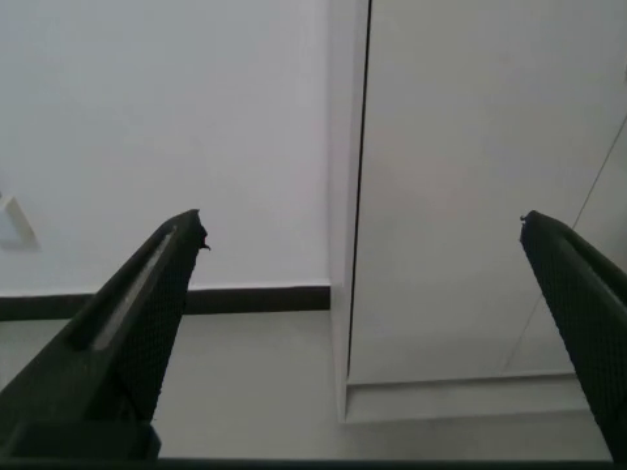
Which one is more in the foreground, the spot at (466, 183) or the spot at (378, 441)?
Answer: the spot at (466, 183)
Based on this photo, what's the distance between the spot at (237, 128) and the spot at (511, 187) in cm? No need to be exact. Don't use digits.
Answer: forty-five centimetres
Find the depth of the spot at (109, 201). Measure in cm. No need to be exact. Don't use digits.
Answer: seventy-nine centimetres
